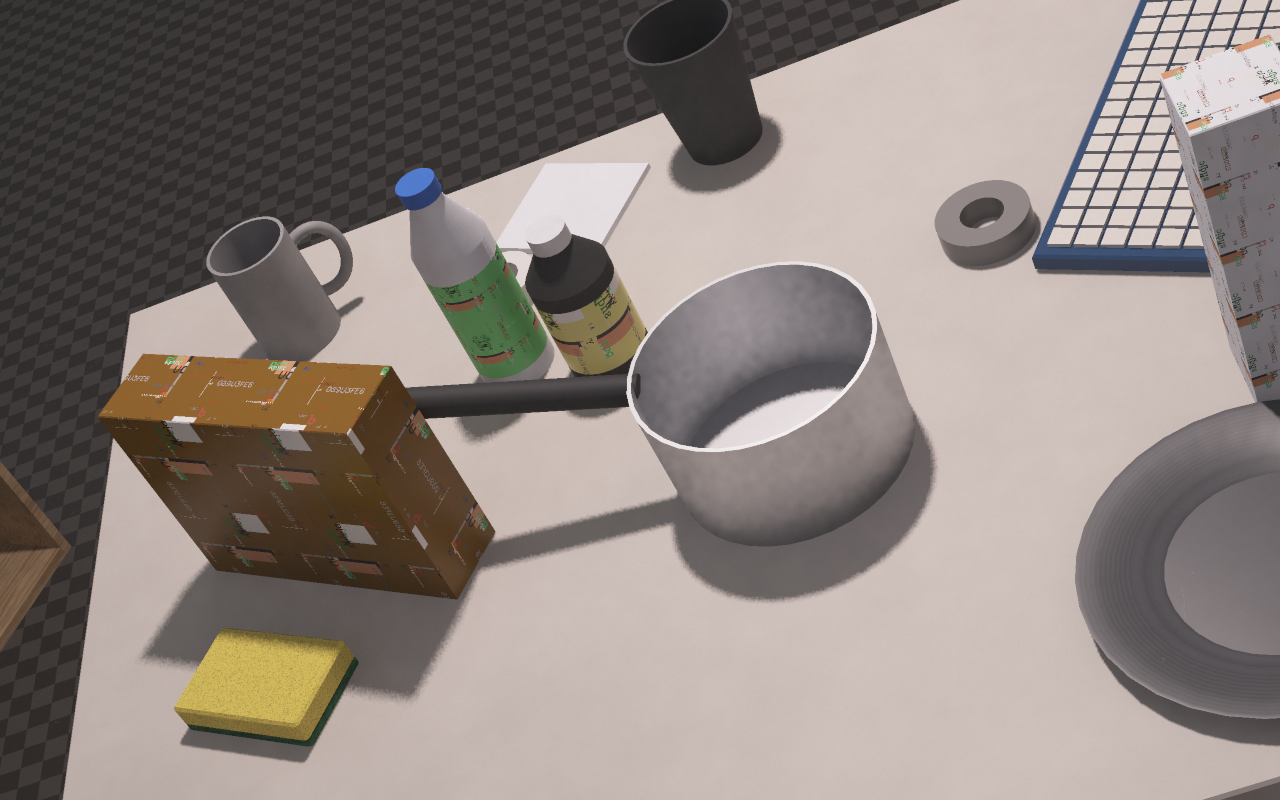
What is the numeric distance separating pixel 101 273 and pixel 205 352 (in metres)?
1.507

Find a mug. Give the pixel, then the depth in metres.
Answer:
[279,285], 1.657 metres

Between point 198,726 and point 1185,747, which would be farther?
point 198,726

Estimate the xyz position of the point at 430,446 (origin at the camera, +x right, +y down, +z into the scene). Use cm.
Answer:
(-13.9, 3.1, 140.7)

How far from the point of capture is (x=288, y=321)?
1676mm

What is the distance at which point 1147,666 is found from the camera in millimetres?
1179

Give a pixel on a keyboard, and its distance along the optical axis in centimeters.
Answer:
[1136,148], 148.7 centimeters

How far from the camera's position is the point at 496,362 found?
1557 mm

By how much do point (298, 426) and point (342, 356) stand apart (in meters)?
0.334

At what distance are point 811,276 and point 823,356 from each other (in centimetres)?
7.7

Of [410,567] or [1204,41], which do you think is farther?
[1204,41]

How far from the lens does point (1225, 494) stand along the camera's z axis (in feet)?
4.120

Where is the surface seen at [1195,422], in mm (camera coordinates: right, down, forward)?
(338, 14, 1289)

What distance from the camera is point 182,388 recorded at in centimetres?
143.5

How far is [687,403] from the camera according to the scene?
4.764 feet

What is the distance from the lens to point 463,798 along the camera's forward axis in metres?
1.315

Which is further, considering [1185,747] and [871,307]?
[871,307]

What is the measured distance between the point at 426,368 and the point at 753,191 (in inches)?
11.32

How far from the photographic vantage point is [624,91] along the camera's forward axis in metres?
3.012
